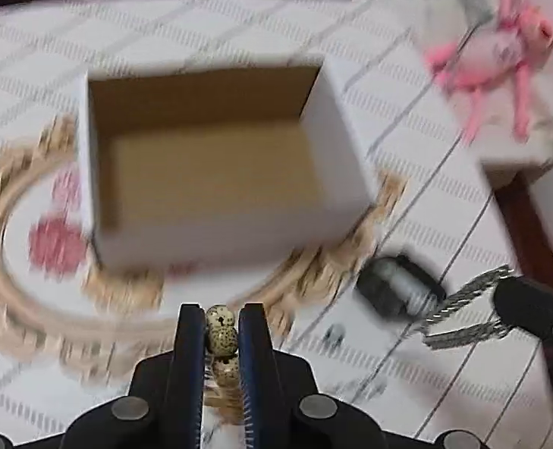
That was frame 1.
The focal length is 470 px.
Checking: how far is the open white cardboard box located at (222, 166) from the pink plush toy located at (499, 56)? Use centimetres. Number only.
69.3
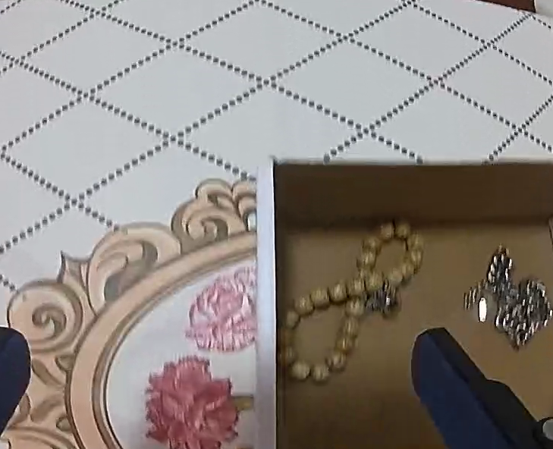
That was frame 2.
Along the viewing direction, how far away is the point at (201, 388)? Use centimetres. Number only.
20.4
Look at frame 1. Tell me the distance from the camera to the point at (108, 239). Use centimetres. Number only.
24.5
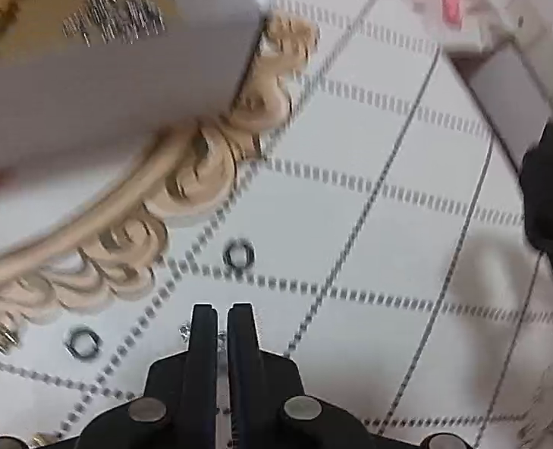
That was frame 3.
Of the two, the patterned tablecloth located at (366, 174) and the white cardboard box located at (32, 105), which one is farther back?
patterned tablecloth
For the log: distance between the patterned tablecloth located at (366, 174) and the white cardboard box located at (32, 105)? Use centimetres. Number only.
16.0
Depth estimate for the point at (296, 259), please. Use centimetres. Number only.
20.6
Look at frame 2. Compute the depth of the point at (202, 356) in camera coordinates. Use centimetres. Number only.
20.8
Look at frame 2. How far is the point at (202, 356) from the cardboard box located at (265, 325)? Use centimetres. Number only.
7.5
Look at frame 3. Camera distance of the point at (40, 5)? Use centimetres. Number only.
21.0
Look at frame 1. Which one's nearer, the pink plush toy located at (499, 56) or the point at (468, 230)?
point at (468, 230)
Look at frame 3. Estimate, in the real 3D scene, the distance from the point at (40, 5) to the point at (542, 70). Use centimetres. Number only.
76.1
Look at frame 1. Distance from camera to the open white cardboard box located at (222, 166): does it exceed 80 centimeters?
No
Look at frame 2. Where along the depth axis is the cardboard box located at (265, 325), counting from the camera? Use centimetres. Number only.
14.7
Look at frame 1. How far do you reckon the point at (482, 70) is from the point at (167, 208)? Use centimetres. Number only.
73.7
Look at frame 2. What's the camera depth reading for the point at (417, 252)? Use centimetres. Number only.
22.2
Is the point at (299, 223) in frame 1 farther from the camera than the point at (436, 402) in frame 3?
Yes
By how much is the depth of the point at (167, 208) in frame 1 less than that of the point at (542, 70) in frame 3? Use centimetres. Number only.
34.8
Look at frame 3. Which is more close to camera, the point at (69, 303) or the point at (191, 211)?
point at (69, 303)
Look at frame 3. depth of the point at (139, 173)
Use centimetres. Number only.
19.7
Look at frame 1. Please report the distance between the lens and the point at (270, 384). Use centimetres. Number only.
8.9
